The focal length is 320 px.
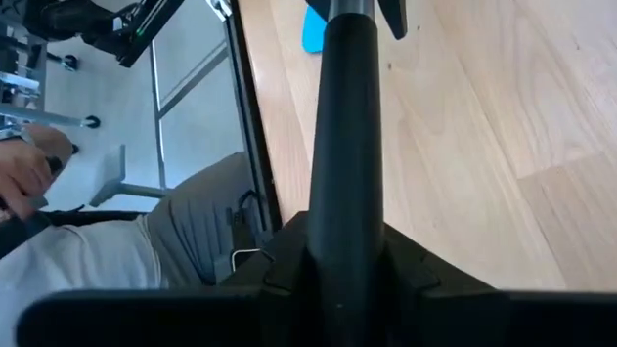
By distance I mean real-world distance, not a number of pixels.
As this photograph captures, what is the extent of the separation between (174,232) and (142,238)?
8.7 cm

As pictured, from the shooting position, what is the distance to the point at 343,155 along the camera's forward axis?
0.083 metres

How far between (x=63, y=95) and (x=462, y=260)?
14.282 feet

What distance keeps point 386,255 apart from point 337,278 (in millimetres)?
14

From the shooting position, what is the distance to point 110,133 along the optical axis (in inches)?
109.06

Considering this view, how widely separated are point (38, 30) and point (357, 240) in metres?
0.614

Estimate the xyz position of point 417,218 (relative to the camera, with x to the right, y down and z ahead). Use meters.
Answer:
(0.075, 0.031, 0.221)

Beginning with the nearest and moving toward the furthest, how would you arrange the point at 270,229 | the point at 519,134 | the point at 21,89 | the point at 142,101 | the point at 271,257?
the point at 271,257 → the point at 519,134 → the point at 270,229 → the point at 142,101 → the point at 21,89

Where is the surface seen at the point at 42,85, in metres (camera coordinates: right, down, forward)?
(-2.502, -0.828, 2.932)

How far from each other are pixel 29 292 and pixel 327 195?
0.749 metres

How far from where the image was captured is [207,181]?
2.373 feet

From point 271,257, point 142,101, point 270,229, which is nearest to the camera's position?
point 271,257

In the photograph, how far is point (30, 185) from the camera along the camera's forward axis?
1.676 feet

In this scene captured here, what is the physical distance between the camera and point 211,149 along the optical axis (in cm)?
180.0

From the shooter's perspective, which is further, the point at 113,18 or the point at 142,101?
the point at 142,101

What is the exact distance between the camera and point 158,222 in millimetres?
756

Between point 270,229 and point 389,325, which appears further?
point 270,229

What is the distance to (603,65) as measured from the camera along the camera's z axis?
0.169 meters

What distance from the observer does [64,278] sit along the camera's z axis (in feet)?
2.026

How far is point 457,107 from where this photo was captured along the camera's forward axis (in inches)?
8.40

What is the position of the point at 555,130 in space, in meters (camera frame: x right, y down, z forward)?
(0.140, -0.024, 0.179)

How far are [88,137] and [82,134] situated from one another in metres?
0.207

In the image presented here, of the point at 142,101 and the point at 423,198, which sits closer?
the point at 423,198
